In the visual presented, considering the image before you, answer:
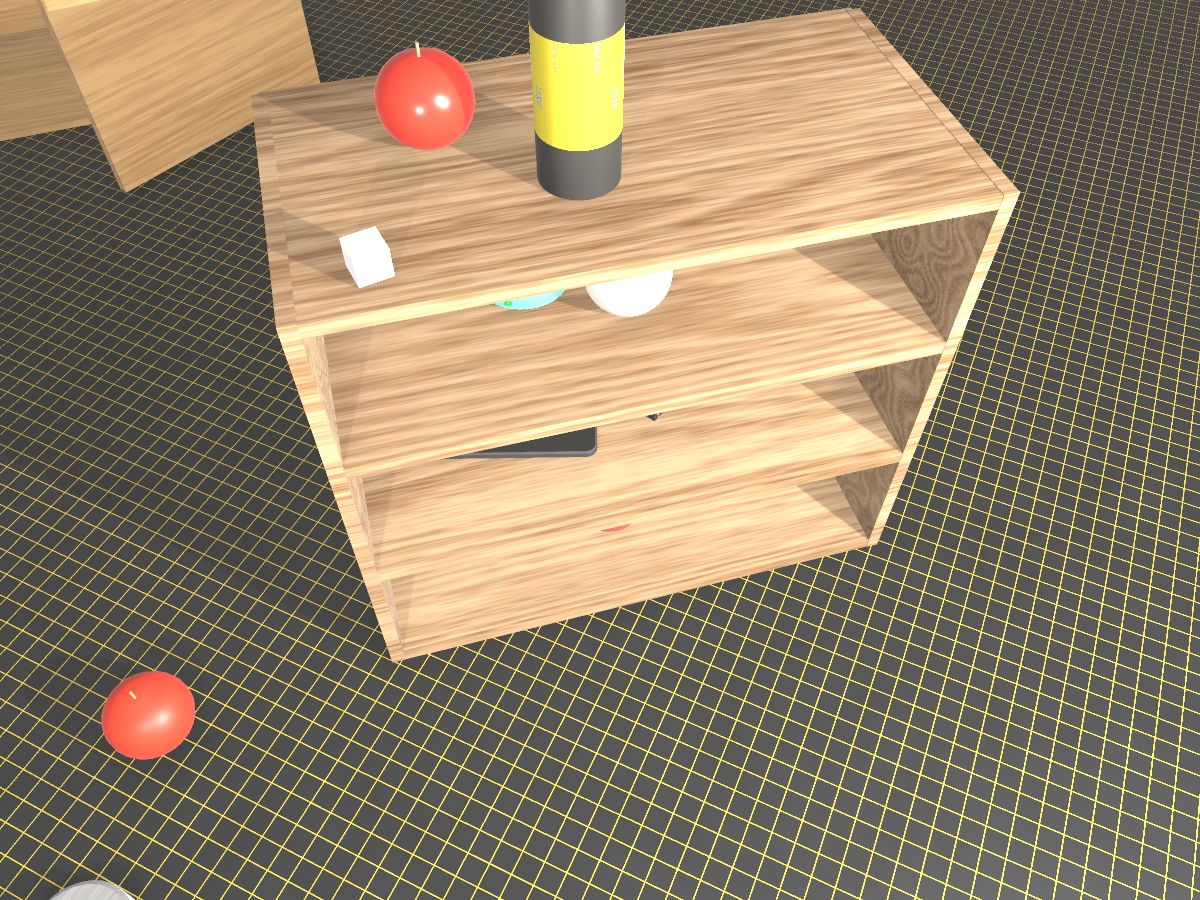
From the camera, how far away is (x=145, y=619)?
0.988 metres

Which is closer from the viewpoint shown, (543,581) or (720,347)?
(720,347)

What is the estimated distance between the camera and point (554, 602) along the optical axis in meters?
0.988

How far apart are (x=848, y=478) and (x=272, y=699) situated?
0.619 metres

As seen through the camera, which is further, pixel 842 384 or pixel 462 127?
pixel 842 384

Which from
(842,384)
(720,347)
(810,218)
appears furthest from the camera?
(842,384)

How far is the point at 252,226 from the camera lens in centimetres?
136.7

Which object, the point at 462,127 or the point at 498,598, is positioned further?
the point at 498,598

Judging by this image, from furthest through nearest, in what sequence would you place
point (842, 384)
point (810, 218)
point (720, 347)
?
point (842, 384) → point (720, 347) → point (810, 218)

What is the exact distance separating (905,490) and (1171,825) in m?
0.397

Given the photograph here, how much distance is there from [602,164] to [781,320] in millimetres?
230

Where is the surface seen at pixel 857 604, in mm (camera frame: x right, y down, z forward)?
(260, 156, 1002)

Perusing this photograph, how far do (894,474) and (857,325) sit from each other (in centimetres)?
19.2

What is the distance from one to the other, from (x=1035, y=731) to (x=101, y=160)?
1.434 metres

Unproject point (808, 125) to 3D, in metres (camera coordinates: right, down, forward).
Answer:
(0.157, -0.244, 0.745)

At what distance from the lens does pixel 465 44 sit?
65.58 inches

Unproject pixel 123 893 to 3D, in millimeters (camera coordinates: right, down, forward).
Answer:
(-383, 357, 798)

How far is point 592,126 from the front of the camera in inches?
25.35

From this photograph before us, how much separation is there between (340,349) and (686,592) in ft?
1.406

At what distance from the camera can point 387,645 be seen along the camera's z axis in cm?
93.2

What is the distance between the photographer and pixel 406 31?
5.548ft

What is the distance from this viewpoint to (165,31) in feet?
4.375

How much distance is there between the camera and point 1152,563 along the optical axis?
103.4 centimetres
